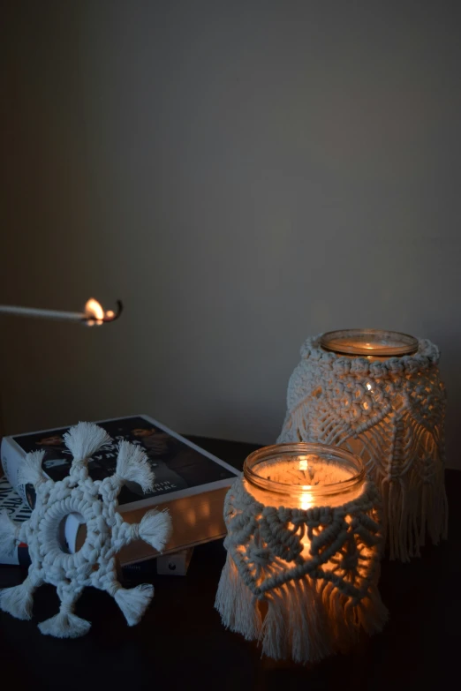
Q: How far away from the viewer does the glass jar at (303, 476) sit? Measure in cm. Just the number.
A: 68.7
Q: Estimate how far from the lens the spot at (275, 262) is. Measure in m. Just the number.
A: 0.919
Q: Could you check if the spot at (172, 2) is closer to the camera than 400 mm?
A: no
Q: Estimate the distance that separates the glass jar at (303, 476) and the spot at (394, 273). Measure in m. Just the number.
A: 0.252
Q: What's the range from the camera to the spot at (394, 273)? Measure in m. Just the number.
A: 0.868
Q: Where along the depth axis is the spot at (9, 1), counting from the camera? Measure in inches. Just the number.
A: 38.0
